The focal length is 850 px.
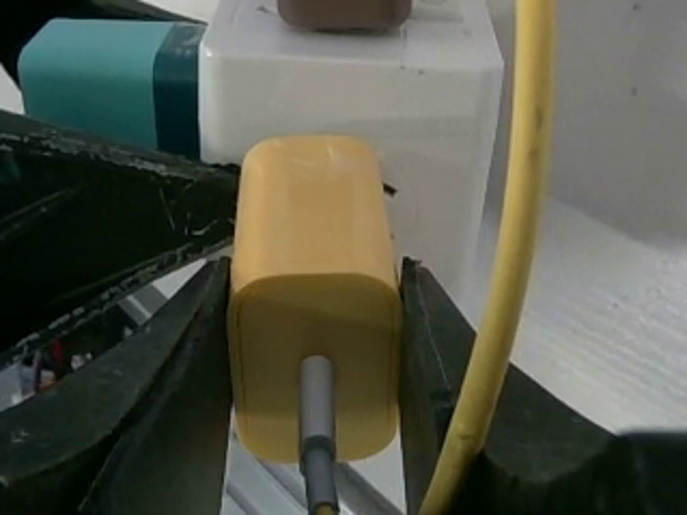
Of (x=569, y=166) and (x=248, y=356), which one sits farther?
(x=569, y=166)

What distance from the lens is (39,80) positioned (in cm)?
18.4

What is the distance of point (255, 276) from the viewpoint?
0.125 m

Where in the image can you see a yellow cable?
(524,98)

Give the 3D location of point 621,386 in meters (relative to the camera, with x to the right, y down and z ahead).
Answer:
(0.070, 0.032, 0.217)

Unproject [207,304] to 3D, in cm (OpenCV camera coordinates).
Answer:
(-1.9, 0.6, 12.0)

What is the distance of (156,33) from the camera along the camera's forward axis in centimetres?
18.8

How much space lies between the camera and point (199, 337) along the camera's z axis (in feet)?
0.354

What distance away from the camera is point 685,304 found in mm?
199

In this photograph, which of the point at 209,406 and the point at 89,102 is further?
the point at 89,102

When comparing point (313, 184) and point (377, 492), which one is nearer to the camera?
point (377, 492)

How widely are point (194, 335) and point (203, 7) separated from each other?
26.7 centimetres

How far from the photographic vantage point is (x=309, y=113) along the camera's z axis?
0.527 ft

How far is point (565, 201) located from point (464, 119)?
7.2 centimetres

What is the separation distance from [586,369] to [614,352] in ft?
0.035

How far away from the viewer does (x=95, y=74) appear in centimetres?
18.2

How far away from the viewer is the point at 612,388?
8.63 inches

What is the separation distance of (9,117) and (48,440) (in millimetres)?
107
